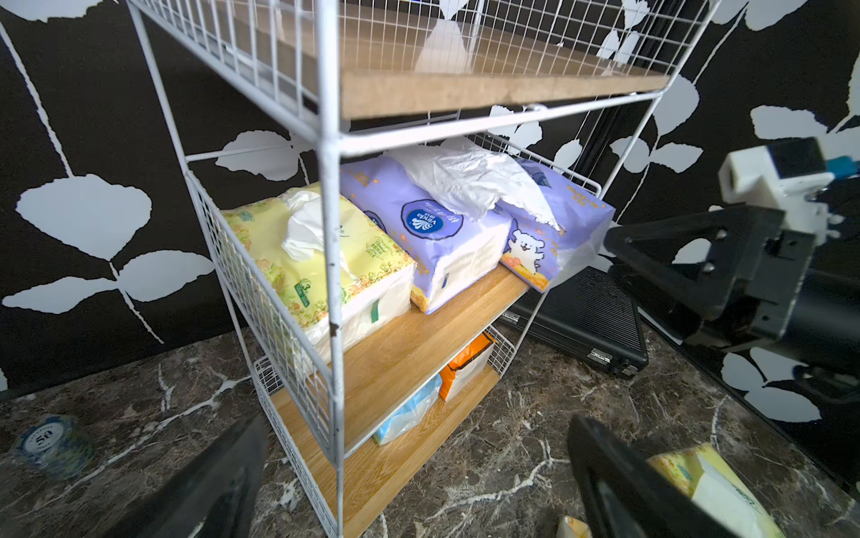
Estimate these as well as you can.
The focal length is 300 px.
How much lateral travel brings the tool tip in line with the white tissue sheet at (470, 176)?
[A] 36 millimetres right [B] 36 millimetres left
A
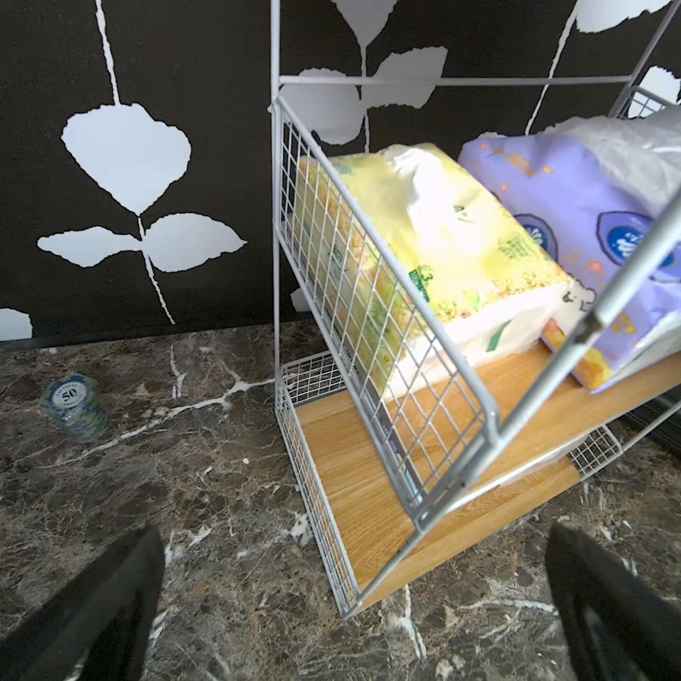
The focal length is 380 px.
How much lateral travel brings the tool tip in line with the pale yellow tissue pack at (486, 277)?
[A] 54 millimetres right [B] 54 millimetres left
A
